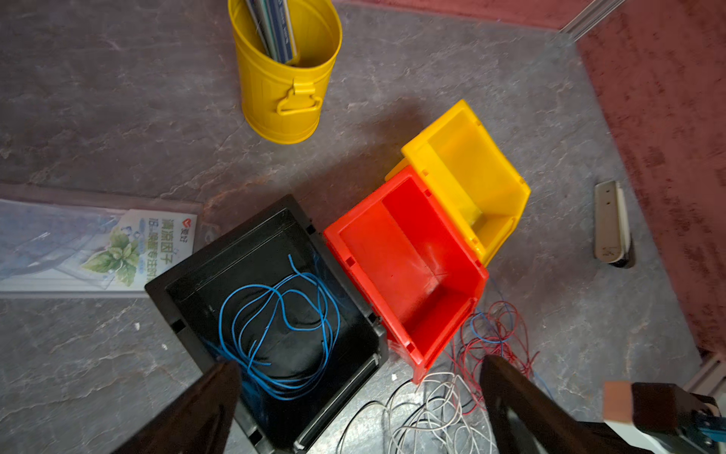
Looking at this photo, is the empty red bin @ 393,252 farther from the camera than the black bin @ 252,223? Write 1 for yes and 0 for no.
1

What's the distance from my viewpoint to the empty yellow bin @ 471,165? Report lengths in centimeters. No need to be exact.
35 centimeters

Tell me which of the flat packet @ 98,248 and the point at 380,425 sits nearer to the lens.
the flat packet @ 98,248

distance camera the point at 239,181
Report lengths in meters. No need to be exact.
0.28 meters

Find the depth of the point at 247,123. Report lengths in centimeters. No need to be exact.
30 centimeters

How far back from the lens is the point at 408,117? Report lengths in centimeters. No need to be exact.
38 centimeters

